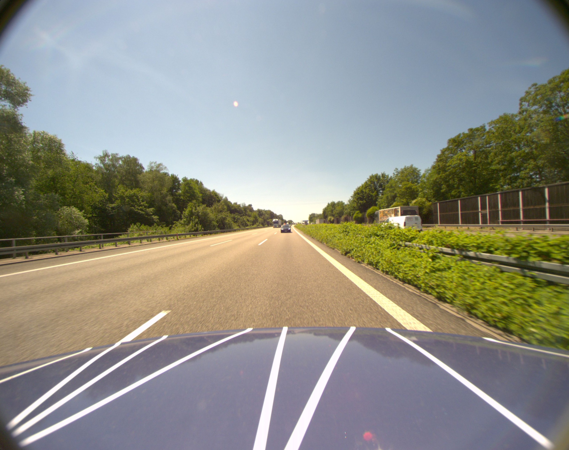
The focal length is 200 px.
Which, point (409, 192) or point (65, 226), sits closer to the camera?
point (65, 226)

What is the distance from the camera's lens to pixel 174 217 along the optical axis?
56.5m

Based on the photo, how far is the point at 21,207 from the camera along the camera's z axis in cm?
1766

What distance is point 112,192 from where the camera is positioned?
4440 centimetres

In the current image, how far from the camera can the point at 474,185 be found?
90.7 feet

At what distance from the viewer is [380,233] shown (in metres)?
9.29

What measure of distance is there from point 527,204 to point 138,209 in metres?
64.9

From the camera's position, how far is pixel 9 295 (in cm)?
525

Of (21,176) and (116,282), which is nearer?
(116,282)

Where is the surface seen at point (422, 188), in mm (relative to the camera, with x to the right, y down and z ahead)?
(26325, -7369, 38285)

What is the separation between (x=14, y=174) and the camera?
61.5 ft

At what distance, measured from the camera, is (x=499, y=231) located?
20.9m

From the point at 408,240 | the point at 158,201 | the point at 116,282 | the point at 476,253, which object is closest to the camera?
the point at 476,253

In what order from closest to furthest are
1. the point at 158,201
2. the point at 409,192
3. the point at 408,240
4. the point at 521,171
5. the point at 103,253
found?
the point at 408,240, the point at 103,253, the point at 521,171, the point at 409,192, the point at 158,201

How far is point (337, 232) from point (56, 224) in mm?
29277

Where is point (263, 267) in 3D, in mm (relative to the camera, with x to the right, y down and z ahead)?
(-837, 1554, 7716)

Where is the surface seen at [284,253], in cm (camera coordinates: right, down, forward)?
(-5, 148, 1139)

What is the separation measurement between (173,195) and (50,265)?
197 feet

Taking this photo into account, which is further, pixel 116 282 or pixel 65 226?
pixel 65 226

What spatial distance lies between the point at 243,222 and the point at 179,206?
21.9 meters

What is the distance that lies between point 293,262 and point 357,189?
6828cm

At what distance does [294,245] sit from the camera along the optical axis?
1530 centimetres

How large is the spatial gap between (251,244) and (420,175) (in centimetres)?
4188
